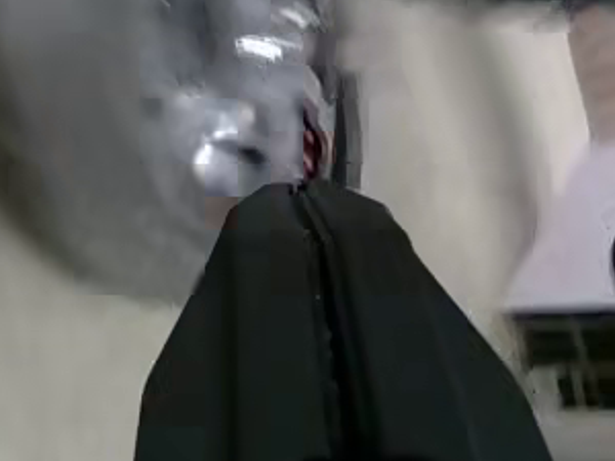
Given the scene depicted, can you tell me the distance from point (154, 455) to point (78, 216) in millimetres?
71

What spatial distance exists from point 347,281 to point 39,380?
67mm

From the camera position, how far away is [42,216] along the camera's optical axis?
0.404 ft

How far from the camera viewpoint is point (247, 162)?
0.135m

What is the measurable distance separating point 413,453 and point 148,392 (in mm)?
21

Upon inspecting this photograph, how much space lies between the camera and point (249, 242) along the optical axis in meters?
0.076

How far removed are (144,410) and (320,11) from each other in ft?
0.349

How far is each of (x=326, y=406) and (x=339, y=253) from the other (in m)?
0.016

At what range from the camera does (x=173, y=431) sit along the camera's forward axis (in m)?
0.062

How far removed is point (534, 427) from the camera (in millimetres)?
66

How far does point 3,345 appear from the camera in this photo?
0.378ft

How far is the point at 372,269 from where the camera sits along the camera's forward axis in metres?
0.074

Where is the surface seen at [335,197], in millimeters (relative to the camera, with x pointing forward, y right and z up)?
(86, 3, 3)

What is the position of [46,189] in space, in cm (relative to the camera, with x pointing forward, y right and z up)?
(12.2, -4.0, 0.6)

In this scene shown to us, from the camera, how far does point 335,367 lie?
6.8cm

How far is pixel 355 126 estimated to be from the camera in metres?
0.171

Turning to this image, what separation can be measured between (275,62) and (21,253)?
5.4cm

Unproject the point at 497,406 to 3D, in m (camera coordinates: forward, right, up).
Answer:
(0.066, 0.014, -0.013)
